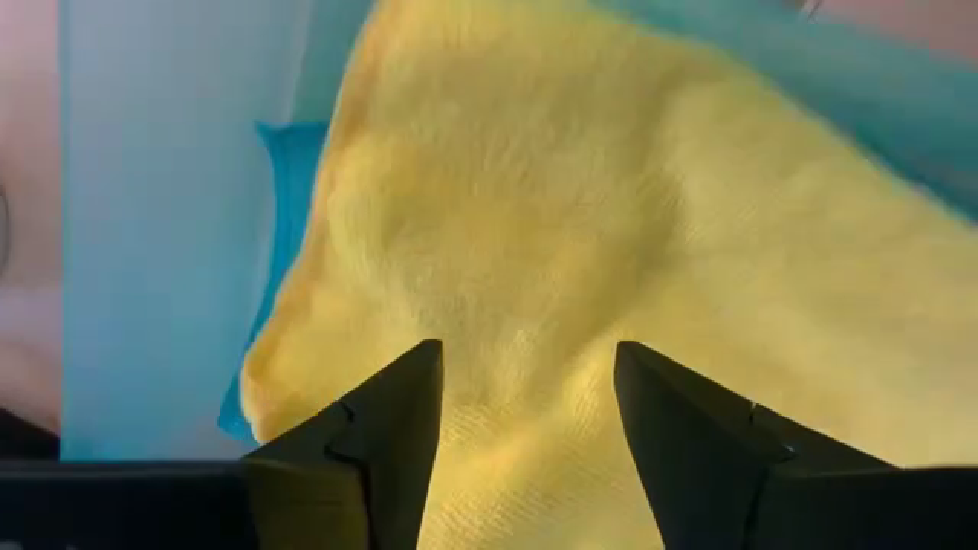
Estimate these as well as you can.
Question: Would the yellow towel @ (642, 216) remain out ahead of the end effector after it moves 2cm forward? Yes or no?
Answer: Yes.

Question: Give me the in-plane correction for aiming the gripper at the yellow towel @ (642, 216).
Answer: Right: 3.0cm, up: 2.6cm.

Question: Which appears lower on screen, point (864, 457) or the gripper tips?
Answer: Point (864, 457).

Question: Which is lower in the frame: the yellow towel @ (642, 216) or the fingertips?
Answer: The fingertips.

